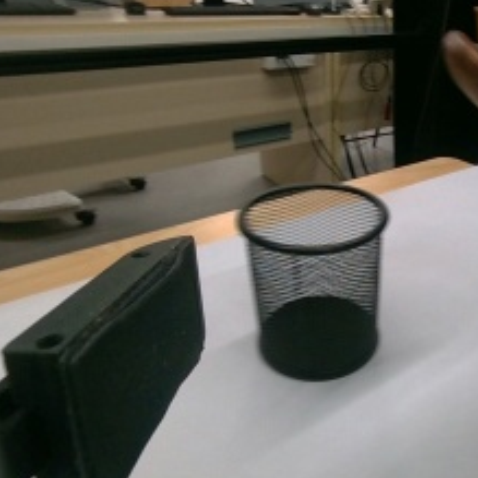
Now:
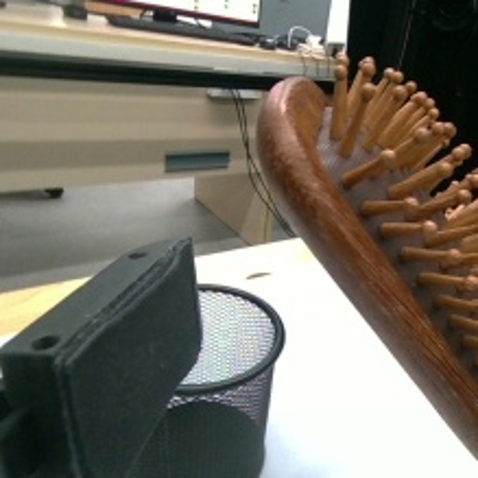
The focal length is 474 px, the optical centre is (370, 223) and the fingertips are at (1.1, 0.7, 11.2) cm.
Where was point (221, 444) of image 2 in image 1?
[334, 326]
